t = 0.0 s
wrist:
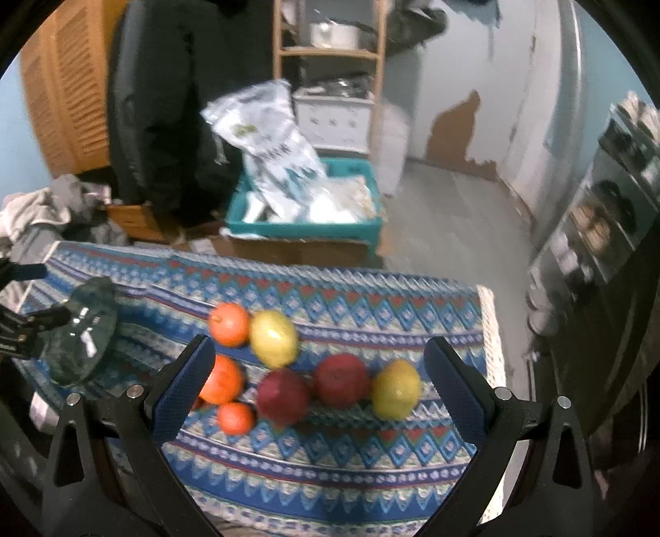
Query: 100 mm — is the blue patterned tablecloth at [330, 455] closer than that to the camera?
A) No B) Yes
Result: A) No
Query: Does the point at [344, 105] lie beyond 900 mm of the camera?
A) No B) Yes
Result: A) No
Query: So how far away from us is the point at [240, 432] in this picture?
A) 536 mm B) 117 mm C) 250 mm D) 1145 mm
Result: C) 250 mm
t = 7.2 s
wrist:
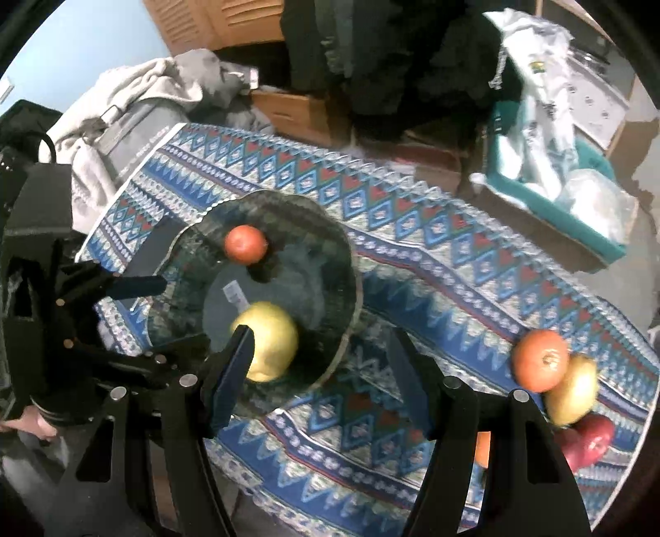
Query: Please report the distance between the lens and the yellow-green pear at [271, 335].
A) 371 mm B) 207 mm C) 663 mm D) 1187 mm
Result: B) 207 mm
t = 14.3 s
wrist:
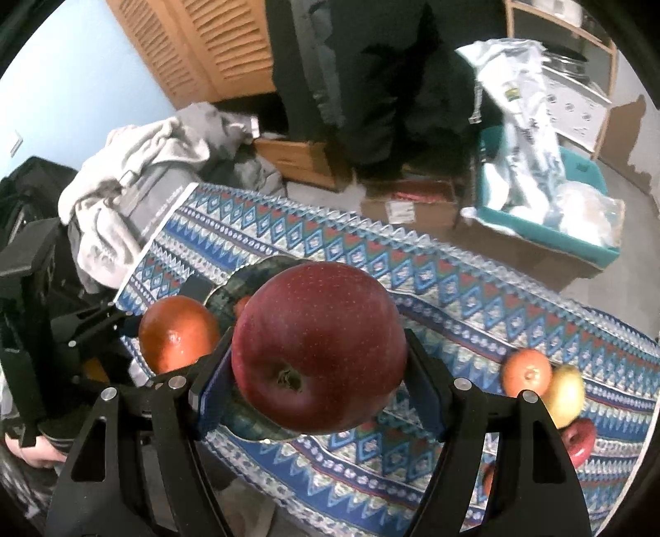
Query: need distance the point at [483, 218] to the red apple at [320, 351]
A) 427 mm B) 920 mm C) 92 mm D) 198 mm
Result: A) 427 mm
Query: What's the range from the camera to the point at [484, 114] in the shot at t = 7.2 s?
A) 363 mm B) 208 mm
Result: A) 363 mm
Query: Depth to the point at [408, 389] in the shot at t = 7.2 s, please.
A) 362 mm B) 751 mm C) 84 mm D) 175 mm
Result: C) 84 mm
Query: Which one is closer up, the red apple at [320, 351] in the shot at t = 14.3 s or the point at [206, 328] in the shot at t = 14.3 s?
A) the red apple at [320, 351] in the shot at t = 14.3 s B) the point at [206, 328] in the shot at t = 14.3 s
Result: A) the red apple at [320, 351] in the shot at t = 14.3 s
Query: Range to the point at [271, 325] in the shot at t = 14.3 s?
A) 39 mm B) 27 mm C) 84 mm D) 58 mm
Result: C) 84 mm
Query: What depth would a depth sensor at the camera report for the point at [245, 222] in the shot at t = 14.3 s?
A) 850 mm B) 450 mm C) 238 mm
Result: B) 450 mm
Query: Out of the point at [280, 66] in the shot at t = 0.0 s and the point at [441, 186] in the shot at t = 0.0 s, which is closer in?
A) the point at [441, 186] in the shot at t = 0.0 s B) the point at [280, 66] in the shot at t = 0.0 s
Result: B) the point at [280, 66] in the shot at t = 0.0 s
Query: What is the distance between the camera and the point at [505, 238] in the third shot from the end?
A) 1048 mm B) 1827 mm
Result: A) 1048 mm
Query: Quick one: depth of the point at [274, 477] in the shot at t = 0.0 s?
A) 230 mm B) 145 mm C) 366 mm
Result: A) 230 mm
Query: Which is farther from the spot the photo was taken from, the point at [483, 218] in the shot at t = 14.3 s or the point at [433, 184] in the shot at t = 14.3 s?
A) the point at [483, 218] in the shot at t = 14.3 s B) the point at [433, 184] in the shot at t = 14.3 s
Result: B) the point at [433, 184] in the shot at t = 14.3 s
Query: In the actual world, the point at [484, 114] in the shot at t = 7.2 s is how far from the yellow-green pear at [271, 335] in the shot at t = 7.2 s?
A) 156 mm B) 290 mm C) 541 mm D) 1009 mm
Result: C) 541 mm
